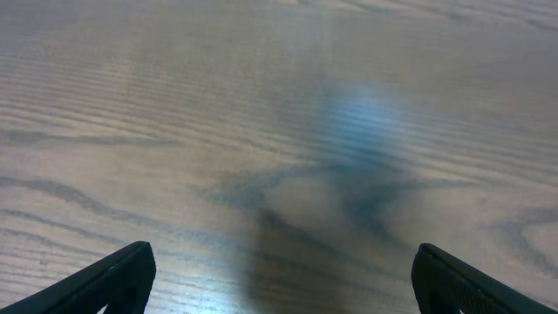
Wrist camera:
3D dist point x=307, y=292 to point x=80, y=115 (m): 0.244
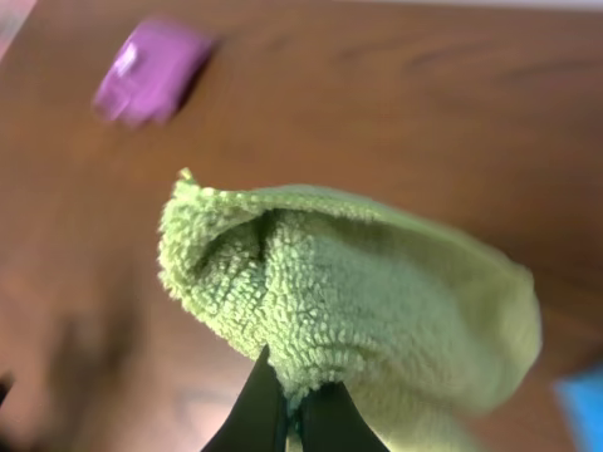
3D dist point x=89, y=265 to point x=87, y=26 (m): 0.468
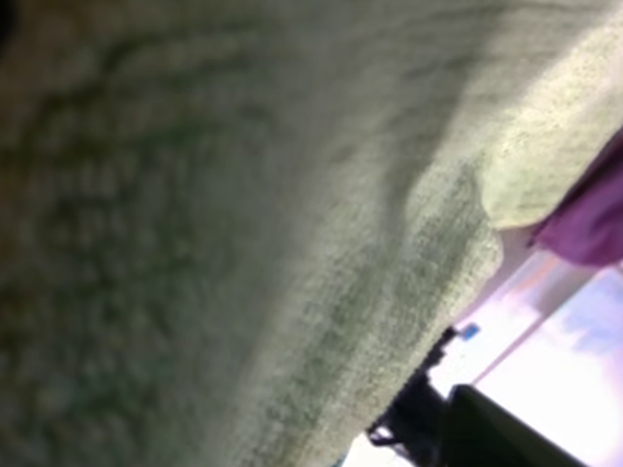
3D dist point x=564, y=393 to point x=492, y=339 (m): 0.549
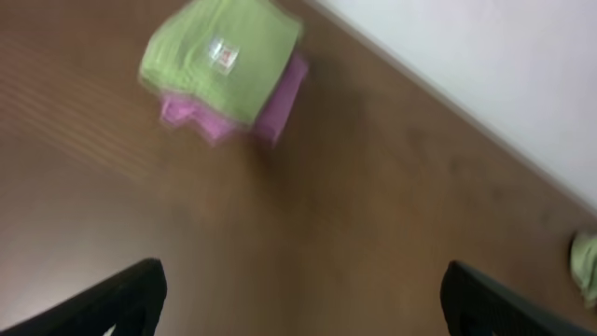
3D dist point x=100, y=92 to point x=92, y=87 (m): 0.009
